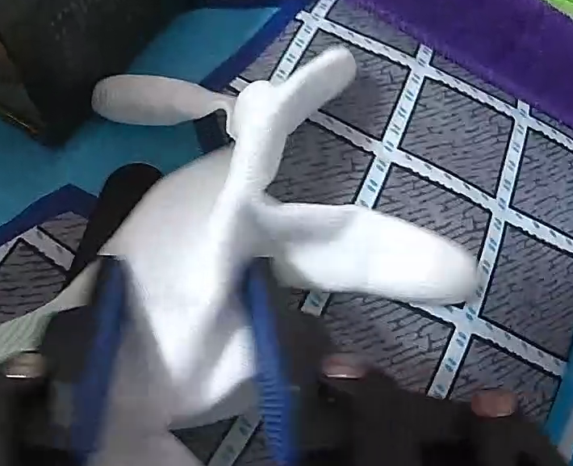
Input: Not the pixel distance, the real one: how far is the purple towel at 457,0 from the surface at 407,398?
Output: I get 134 millimeters.
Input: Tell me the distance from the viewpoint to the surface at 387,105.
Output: Its depth is about 163 millimeters.
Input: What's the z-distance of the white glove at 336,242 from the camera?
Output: Looks like 127 millimeters.
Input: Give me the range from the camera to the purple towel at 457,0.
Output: 153 millimeters, roughly.
